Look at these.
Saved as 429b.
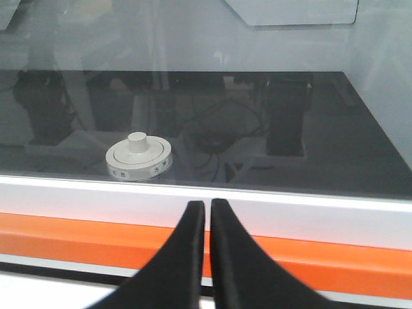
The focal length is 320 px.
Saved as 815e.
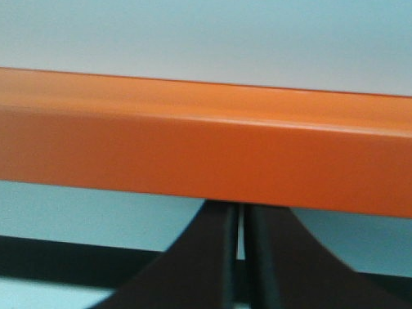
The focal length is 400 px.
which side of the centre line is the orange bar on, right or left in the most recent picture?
Right
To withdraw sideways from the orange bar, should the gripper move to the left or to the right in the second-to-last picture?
Left
